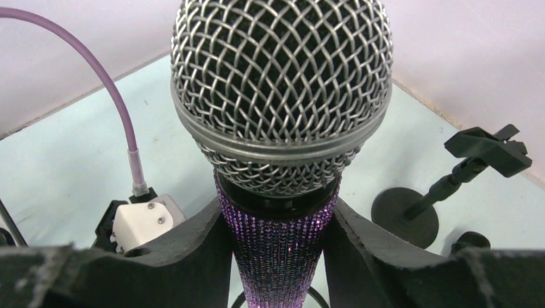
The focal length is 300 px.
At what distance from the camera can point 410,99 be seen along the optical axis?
640mm

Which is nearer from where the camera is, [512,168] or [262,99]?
[262,99]

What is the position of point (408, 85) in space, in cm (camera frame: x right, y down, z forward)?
(29.9, -15.1, 66.1)

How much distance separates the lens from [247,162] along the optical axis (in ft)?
0.24

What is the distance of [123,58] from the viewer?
25.91 inches

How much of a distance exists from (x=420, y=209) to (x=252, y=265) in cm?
40.3

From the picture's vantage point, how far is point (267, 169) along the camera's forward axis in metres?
0.07

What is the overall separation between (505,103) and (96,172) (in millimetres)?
726

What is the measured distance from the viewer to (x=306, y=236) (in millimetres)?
103

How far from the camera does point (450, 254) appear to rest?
1.515ft

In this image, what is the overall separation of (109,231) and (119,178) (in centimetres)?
22.4

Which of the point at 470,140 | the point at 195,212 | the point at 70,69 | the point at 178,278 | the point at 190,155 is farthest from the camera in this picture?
the point at 70,69

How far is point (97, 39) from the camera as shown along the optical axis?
59.5cm

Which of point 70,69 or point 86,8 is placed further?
point 70,69

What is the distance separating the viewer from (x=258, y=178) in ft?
0.25

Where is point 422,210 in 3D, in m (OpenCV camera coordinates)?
(0.226, 0.085, 0.447)

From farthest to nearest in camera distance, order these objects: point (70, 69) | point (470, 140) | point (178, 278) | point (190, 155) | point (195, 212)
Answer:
point (70, 69) > point (190, 155) > point (195, 212) > point (470, 140) > point (178, 278)

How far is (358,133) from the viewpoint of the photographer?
0.231 feet

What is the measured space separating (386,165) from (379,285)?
1.723ft

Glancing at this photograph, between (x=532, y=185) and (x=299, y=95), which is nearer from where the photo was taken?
(x=299, y=95)

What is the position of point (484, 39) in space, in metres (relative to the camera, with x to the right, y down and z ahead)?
(0.358, -0.195, 0.504)

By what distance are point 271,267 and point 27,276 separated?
0.303 ft

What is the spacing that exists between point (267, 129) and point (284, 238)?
4.9cm
